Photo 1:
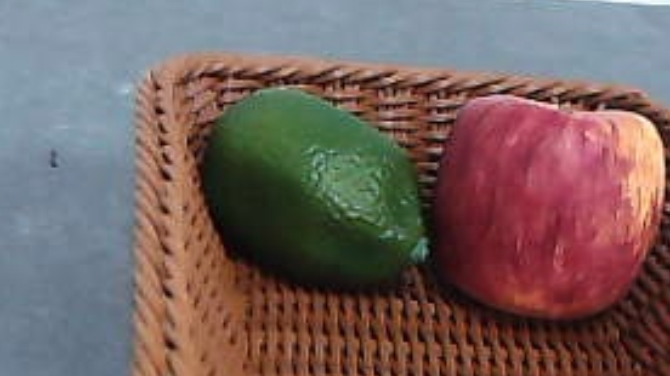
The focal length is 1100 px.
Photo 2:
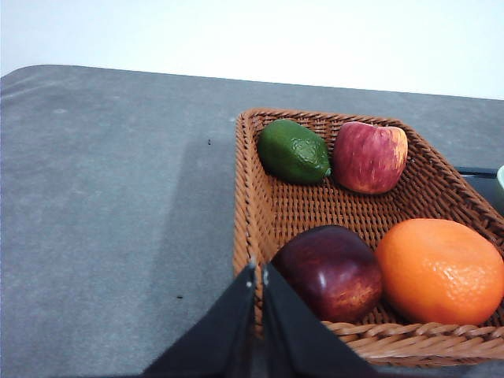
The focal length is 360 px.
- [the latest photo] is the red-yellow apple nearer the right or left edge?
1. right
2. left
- 1
